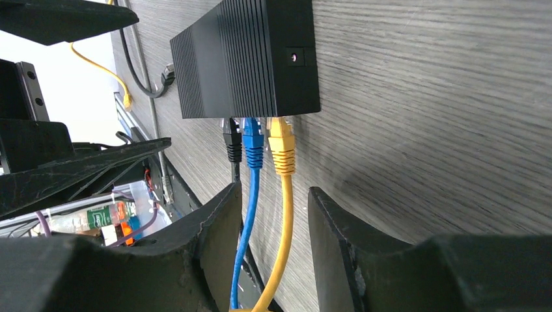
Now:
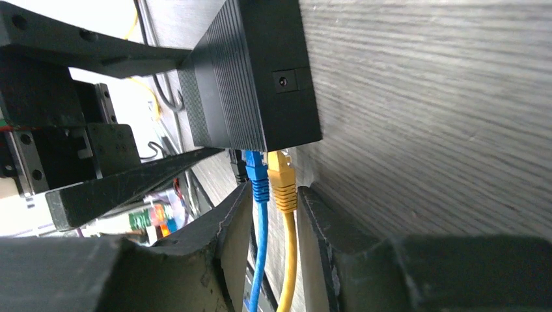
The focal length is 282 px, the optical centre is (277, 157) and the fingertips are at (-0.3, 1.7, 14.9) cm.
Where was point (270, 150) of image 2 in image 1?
[278, 115]
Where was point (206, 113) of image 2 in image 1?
[203, 85]
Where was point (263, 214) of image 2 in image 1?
[256, 180]
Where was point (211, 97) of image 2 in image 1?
[213, 69]
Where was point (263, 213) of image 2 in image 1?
[256, 179]
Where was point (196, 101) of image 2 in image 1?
[191, 74]
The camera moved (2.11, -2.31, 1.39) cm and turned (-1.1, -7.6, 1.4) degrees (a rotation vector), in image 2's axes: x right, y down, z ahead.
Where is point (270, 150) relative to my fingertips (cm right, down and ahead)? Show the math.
Match in image 1: (278, 115)
Lens distortion: small
With the camera's turn undone = (278, 115) rotated by (1.1, 7.6, -1.4) degrees = (315, 109)
Parallax in x = 315 - 270 = 45 px
Pixels from centre = 315 - 277 = 38 px
Depth = (focal length * move right - pixels from centre * move ahead) / parallax = (282 * 2.11 - 38 * 1.39) / 45 = (595.02 - 52.82) / 45 = 542.2 / 45 = 12.0 cm
Right of the camera = (x - centre x) * depth / focal length = (270 - 277) * 12.0 / 282 = -0.3 cm
Down from the camera = (y - centre y) * depth / focal length = (150 - 157) * 12.0 / 282 = -0.3 cm
Offset = (right, down, depth) - fingertips = (-0.3, -0.3, 12.0) - (-0.3, 1.7, 14.9) = (0.0, -2.0, -2.9) cm
Is that point where the fingertips would close? no
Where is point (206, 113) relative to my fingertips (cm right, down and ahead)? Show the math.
Match in image 1: (203, 85)
Lens distortion: small
With the camera's turn undone = (203, 85) rotated by (1.1, 7.6, -1.4) degrees = (240, 82)
Parallax in x = 240 - 206 = 34 px
Pixels from centre = 240 - 277 = -37 px
Depth = (focal length * move right - pixels from centre * move ahead) / parallax = (282 * 2.11 - (-37) * 1.39) / 34 = (595.02 - (-51.43)) / 34 = 646.45 / 34 = 19.0 cm
Right of the camera = (x - centre x) * depth / focal length = (206 - 277) * 19.0 / 282 = -4.8 cm
Down from the camera = (y - centre y) * depth / focal length = (113 - 157) * 19.0 / 282 = -3.0 cm
Offset = (right, down, depth) - fingertips = (-4.8, -3.0, 19.0) - (-0.3, 1.7, 14.9) = (-4.5, -4.7, 4.1) cm
Is that point where the fingertips would close? no
